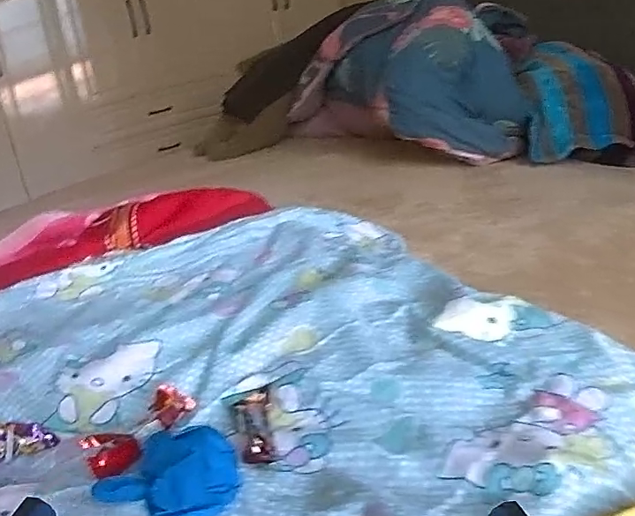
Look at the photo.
The surface at (259,260) further away than the surface at (275,132)? Reply YES or NO.
NO

Please report the distance between the lens and the surface at (228,403).
38.2 centimeters

Say the depth of the surface at (5,130).
240.0 centimeters

How far do you reckon the surface at (228,403) is from the surface at (275,132)?
138.3 centimeters

